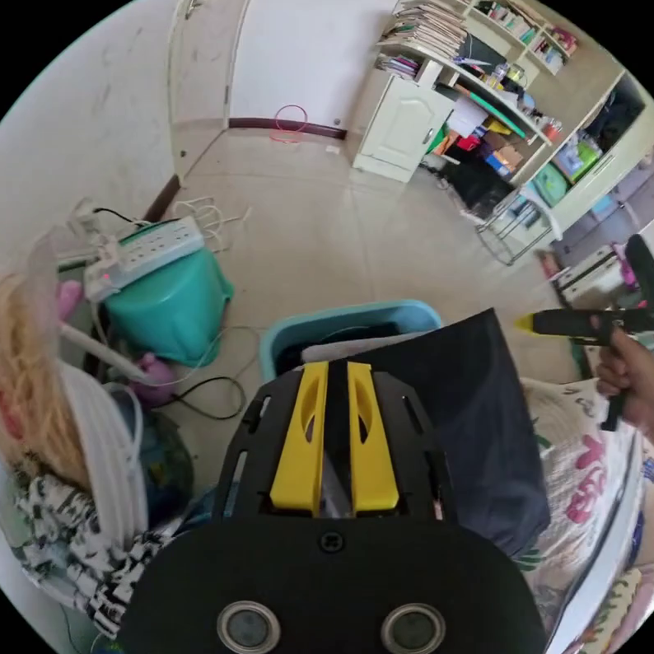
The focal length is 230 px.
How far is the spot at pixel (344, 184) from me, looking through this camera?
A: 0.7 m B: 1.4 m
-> B
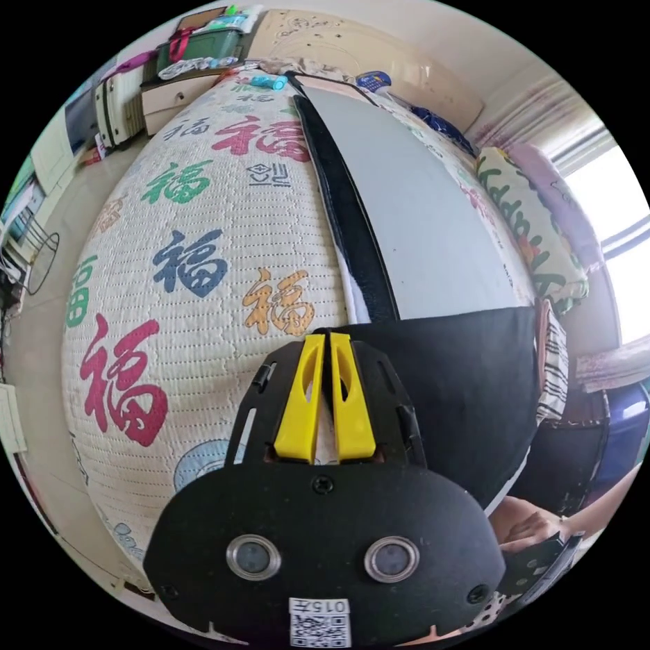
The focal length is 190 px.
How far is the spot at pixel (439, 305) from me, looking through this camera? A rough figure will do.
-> 0.3 m
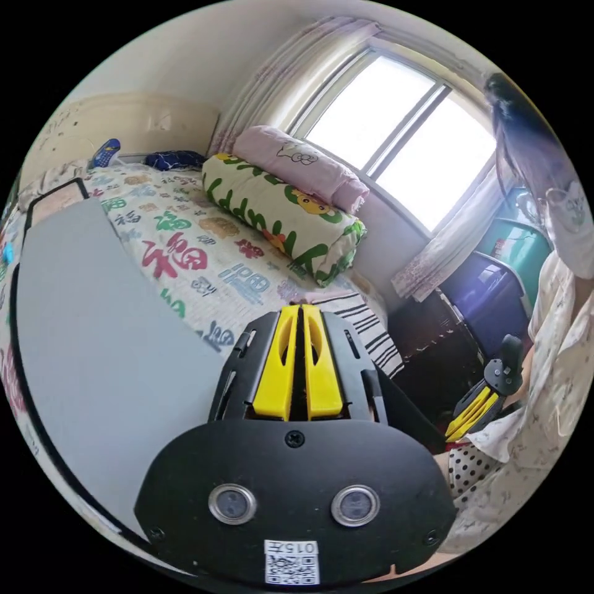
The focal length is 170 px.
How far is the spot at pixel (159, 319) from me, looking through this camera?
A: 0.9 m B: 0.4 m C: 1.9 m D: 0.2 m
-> B
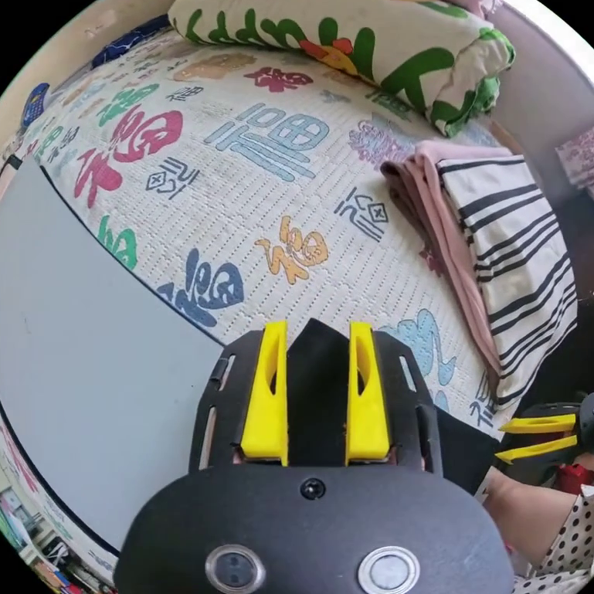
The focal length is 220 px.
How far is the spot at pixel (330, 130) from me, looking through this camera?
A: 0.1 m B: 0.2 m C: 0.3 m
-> C
